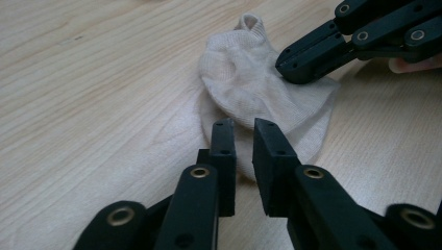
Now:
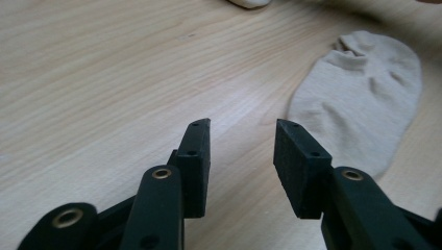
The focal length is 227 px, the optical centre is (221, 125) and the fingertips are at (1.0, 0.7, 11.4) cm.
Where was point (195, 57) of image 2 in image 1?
[80, 66]
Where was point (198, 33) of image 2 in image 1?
[88, 34]
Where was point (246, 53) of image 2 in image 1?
[147, 52]
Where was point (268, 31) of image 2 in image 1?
[178, 20]
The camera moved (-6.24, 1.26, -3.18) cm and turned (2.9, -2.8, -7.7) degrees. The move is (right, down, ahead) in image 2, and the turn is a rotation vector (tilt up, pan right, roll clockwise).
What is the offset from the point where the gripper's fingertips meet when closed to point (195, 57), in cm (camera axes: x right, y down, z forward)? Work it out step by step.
Match in image 1: (80, 66)
Lens distortion: small
Corrected for the turn = (80, 66) rotated by (-2.9, 2.8, 7.7) degrees = (105, 63)
Shift in x = 105 - 195 = -90 px
Pixels from centre = 105 - 221 = -116 px
Depth = (focal length × move right - pixels from centre × move ahead) / shift = (227 × (-6.24) - (-116) × (-3.18)) / (-90) = (-1416.48 - 368.88) / (-90) = -1785.36 / (-90) = 19.8 cm
Right of the camera = (x - centre x) × depth / focal length = (195 - 221) × 19.8 / 227 = -2.3 cm
Down from the camera = (y - centre y) × depth / focal length = (57 - 125) × 19.8 / 227 = -5.9 cm
From the fingertips = (right, down, depth) - fingertips = (-2.3, -5.9, 19.8) - (1.0, 0.7, 11.4) = (-3.3, -6.6, 8.4) cm
Would the fingertips close on that exact spot? no
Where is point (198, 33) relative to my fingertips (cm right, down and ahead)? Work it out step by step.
Match in image 1: (88, 34)
Lens distortion: small
Corrected for the turn = (88, 34) rotated by (-2.9, 2.8, 7.7) degrees = (117, 34)
Shift in x = 117 - 198 = -81 px
Pixels from centre = 117 - 221 = -104 px
Depth = (focal length × move right - pixels from centre × move ahead) / shift = (227 × (-6.24) - (-104) × (-3.18)) / (-81) = (-1416.48 - 330.72) / (-81) = -1747.2 / (-81) = 21.6 cm
Right of the camera = (x - centre x) × depth / focal length = (198 - 221) × 21.6 / 227 = -2.2 cm
Down from the camera = (y - centre y) × depth / focal length = (33 - 125) × 21.6 / 227 = -8.8 cm
From the fingertips = (right, down, depth) - fingertips = (-2.2, -8.8, 21.6) - (1.0, 0.7, 11.4) = (-3.2, -9.5, 10.2) cm
Would the fingertips close on that exact spot? no
